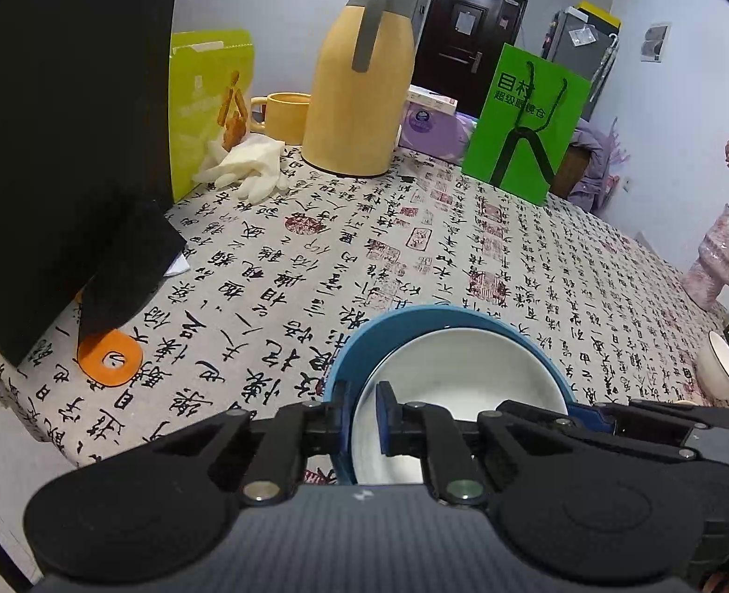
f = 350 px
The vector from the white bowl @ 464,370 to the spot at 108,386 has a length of 23.7 cm.
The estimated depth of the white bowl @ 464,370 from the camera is 18.1 cm.
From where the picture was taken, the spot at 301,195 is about 42.3 cm away.
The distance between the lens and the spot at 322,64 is 40.6 cm.
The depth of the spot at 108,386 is 19.3 cm.
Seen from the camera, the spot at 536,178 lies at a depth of 58.1 cm.
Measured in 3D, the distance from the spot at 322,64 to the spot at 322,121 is 8.5 cm.
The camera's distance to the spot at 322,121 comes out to 45.2 cm.
